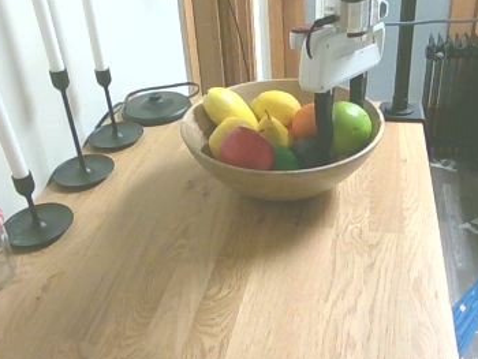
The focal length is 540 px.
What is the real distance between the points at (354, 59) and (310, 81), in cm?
10.0
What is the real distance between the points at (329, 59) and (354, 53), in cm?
7.3
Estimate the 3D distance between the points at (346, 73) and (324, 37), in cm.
8.4
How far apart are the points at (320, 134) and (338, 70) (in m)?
0.104
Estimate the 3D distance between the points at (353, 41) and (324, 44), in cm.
8.7
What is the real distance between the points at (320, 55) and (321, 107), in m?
0.094
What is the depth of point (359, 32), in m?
0.748
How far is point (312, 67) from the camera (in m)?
0.710
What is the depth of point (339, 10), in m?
0.721
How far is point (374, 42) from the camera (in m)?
0.822
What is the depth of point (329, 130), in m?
0.781
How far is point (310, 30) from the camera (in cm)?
69.3
